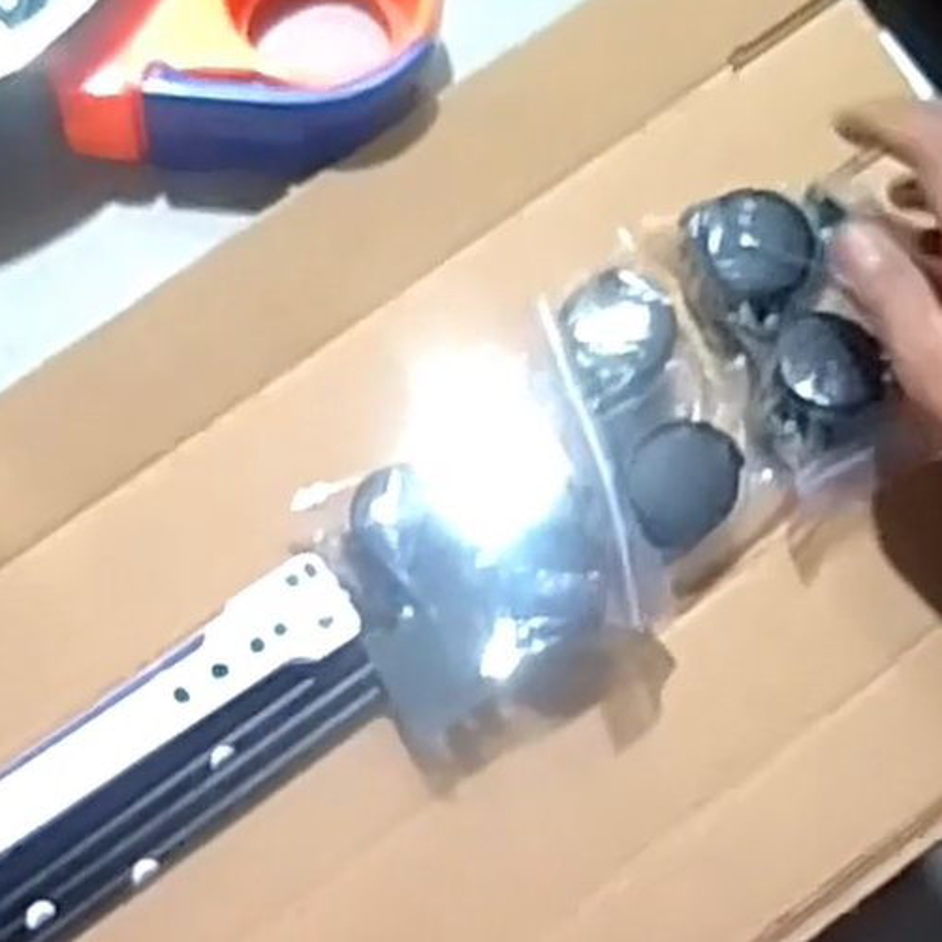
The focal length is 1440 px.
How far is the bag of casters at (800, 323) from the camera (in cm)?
52.8
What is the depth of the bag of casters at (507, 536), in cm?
50.4
